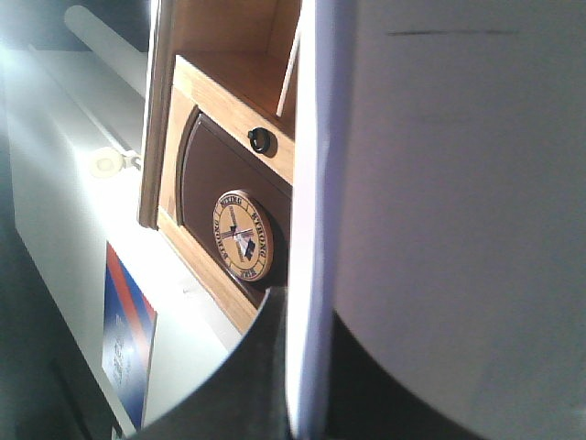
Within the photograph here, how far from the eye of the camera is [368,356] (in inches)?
3.28

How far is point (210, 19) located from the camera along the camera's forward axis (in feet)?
3.215

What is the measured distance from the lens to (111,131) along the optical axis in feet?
6.156

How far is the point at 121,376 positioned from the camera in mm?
1919

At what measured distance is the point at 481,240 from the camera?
0.248 meters

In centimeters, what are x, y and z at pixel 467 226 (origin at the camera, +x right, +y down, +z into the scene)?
(9.1, 1.1, 24.1)

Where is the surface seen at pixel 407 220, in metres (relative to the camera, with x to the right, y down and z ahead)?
(0.055, 0.007, 0.222)

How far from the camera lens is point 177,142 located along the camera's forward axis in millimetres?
1080

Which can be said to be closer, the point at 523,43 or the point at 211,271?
the point at 523,43

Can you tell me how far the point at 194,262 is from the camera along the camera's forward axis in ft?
3.748

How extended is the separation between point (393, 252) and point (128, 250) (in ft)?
4.686

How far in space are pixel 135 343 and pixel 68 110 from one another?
1.059 metres

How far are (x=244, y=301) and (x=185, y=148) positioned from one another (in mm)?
379

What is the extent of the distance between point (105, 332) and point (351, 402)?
2.126 metres

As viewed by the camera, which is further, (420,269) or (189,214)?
(189,214)

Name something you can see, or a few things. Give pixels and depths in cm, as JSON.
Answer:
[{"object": "round emblem", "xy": [244, 235], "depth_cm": 89.2}]

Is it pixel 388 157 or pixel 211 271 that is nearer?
pixel 388 157

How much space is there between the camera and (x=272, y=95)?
2.881 ft
